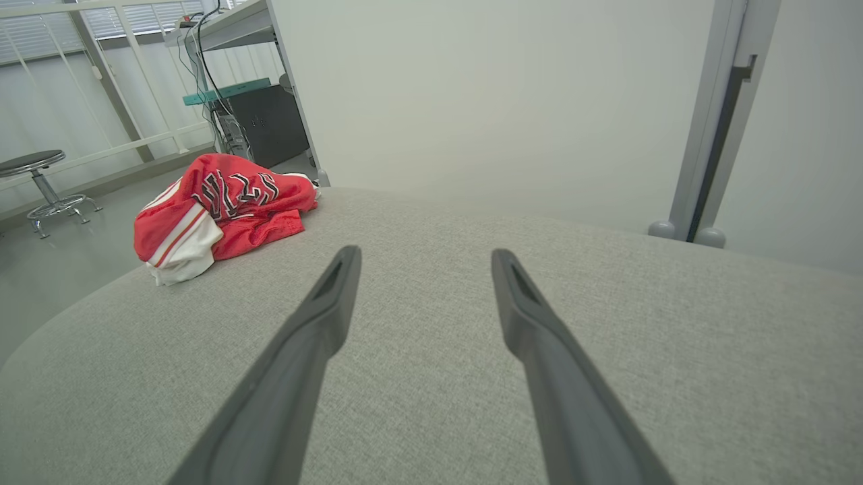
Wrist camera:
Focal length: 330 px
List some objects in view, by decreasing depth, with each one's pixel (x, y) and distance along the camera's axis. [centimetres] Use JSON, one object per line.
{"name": "black computer tower", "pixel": [270, 118], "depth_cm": 194.4}
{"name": "teal box", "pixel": [210, 95], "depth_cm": 163.6}
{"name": "grey desk", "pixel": [251, 23], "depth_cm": 111.7}
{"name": "white partition panel", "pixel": [572, 110], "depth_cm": 56.0}
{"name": "red jersey", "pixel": [224, 206], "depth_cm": 39.2}
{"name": "grey desk", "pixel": [735, 368], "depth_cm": 18.4}

